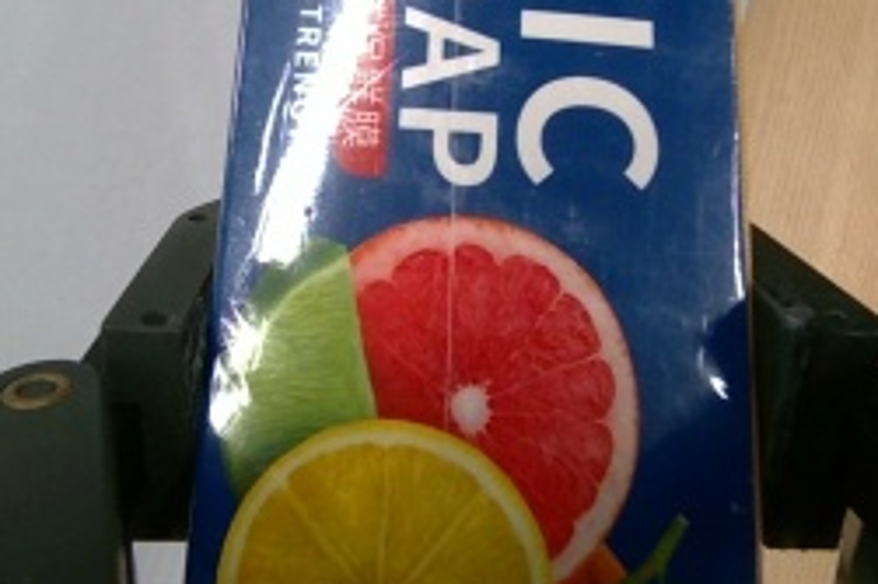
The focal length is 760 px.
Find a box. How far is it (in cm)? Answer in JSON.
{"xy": [477, 449], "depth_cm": 7.4}
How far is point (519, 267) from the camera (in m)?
0.078
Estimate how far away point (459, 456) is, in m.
0.074
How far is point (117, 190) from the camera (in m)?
0.204
